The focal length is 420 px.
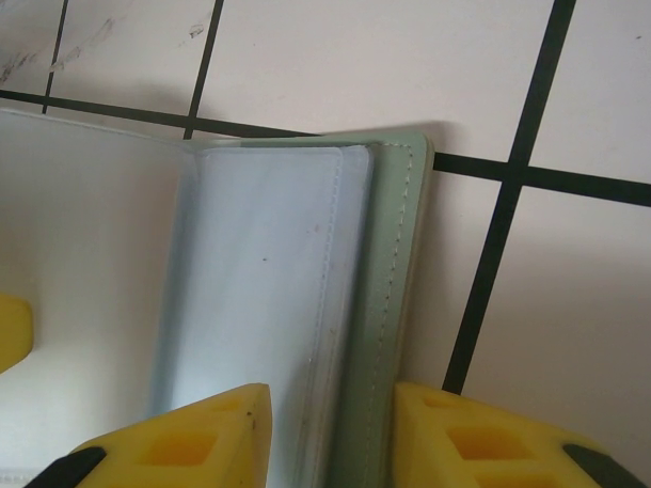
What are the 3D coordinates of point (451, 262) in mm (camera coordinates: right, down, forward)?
(27, 4, 90)

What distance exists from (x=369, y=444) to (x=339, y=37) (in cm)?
9.7

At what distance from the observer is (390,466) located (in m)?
0.09

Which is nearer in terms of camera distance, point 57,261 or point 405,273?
point 405,273

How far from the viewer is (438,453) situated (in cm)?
6.1

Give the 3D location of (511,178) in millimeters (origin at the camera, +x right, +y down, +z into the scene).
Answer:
(37, -13, 85)

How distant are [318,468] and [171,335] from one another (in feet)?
0.19

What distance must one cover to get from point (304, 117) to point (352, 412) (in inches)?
2.92

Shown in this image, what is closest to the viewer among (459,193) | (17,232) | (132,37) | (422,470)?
(422,470)

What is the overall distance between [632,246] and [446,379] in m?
0.04

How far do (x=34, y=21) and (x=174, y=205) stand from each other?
152 millimetres

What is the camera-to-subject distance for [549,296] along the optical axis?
8.0 cm

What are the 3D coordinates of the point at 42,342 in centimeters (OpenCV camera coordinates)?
(-8.1, 2.8, 11.8)

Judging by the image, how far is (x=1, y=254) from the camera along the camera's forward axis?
0.383 feet

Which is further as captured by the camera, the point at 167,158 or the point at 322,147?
the point at 167,158

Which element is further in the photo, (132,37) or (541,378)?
(132,37)

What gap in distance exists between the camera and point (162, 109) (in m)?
0.14

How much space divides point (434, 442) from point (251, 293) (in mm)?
57

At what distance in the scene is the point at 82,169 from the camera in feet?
0.38

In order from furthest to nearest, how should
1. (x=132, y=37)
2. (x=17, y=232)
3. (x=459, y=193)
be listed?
1. (x=132, y=37)
2. (x=17, y=232)
3. (x=459, y=193)

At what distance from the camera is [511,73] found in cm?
8.6

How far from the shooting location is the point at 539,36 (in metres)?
0.08

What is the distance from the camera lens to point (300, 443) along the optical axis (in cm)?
9.3
